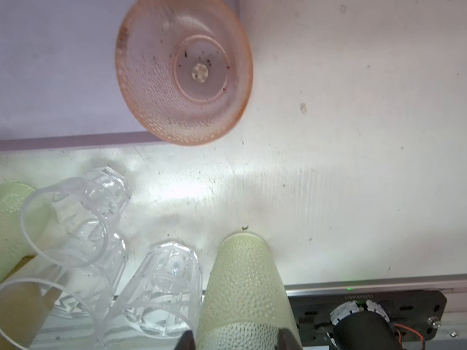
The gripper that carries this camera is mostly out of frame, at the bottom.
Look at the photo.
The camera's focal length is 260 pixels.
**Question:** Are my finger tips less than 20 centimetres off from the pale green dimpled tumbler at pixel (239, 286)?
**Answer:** yep

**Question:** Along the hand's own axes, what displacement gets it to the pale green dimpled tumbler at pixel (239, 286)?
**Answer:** right 0.1 centimetres, then down 5.7 centimetres, then forward 8.5 centimetres

